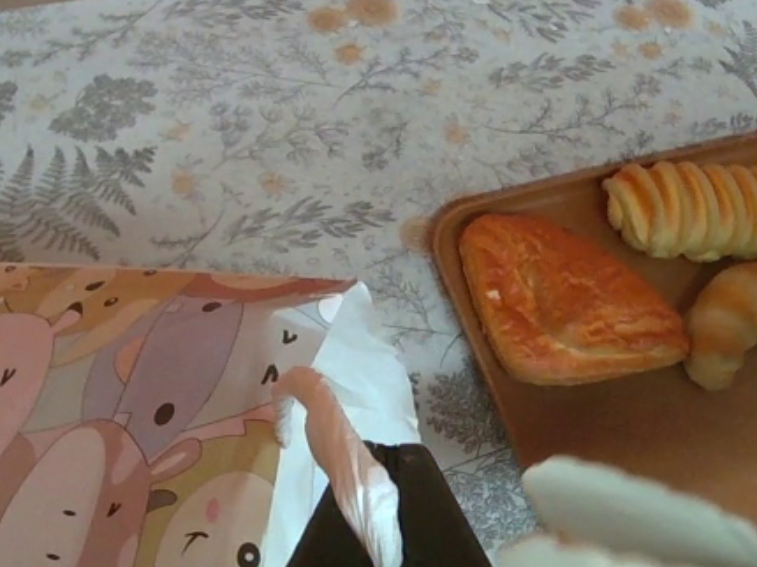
Tell me whether the pastry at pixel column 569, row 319 is left or right of the croissant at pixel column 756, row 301 in the image. Return JSON.
=> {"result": "left"}
Looking at the gripper camera image, is the pastry wider than 50 millimetres? Return JSON.
=> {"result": true}
